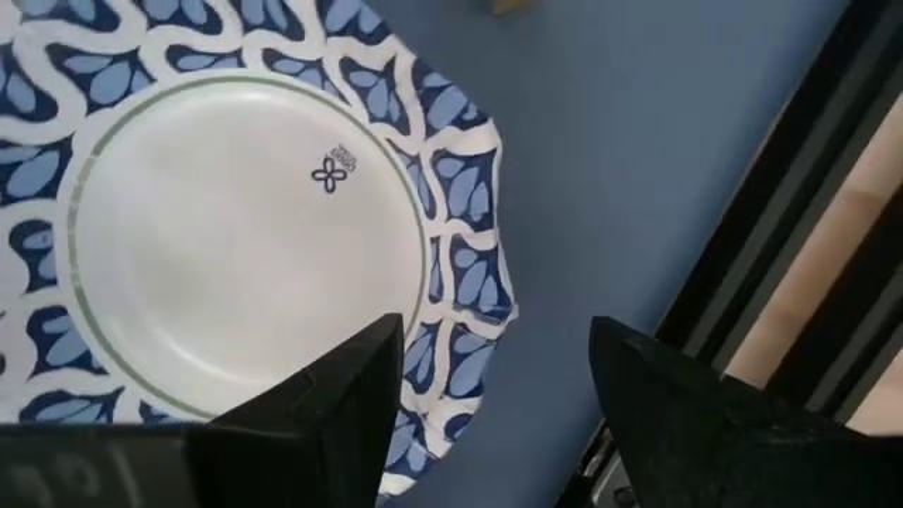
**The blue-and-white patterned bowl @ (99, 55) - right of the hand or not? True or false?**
False.

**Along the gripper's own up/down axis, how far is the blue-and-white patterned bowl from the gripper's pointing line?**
Up: 65 mm.

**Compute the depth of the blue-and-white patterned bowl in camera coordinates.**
139 mm.

